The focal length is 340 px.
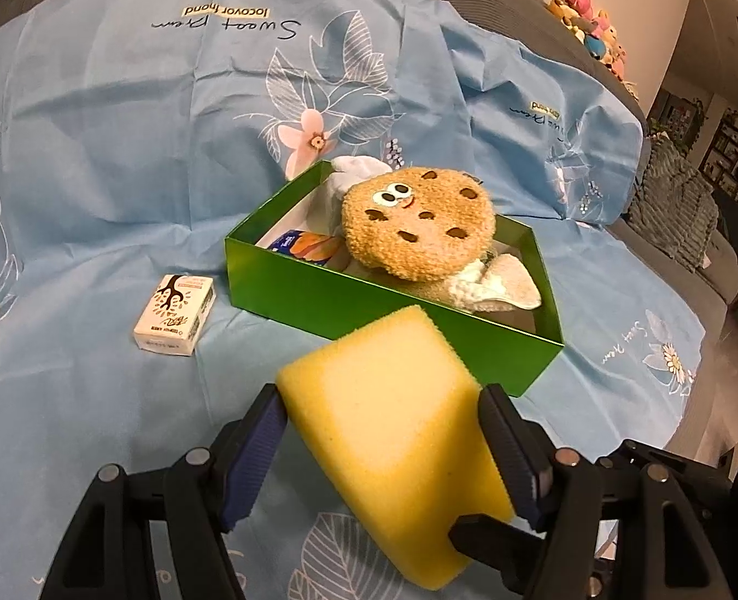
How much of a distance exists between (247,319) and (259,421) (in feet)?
0.657

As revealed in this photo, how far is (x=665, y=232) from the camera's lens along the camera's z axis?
874 mm

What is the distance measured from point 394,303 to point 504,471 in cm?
15.9

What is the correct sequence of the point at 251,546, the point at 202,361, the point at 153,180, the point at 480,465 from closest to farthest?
the point at 480,465 < the point at 251,546 < the point at 202,361 < the point at 153,180

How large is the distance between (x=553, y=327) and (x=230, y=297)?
0.282 meters

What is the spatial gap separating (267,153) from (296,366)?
30.7cm

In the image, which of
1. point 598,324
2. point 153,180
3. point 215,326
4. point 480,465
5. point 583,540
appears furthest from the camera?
point 598,324

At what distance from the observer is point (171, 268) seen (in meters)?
0.290

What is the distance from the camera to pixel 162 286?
0.257m

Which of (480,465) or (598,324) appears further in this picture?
(598,324)

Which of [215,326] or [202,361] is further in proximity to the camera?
[215,326]

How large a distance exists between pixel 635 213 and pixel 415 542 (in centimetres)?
134.0

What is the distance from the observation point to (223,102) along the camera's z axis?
0.284 m

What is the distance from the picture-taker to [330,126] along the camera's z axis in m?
0.340

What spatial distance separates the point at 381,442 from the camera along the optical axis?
0.316 feet

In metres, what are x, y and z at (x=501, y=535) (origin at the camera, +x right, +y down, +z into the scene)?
(0.036, 0.066, 0.072)

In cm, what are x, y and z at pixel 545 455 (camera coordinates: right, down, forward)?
(4.5, 4.0, 7.1)

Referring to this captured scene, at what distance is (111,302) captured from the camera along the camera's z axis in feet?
0.837

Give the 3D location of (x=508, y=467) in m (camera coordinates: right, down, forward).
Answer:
(0.038, 0.047, 0.080)

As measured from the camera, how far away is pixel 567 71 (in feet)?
1.669

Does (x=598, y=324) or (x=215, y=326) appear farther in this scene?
(x=598, y=324)

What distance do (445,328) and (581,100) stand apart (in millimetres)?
645

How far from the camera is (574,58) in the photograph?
2.100 feet
